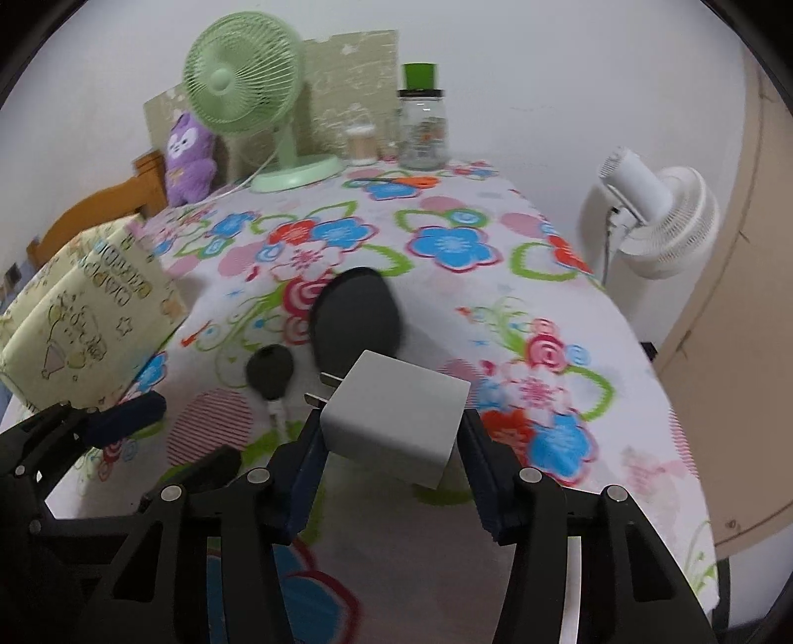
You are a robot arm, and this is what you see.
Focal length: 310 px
In this photo, the way the cotton-swab tub @ (x=361, y=143) must go, left or right, to reach the purple plush toy is left.
In this photo, the way the white plug-in charger must go, left or right, to reach the black car key is left.
Taking the purple plush toy as reference, the black oval case @ (x=355, y=317) appears on the right side in the photo.
The purple plush toy is the target; the vertical direction the black oval case @ (x=355, y=317) needs to travel in the image is up.
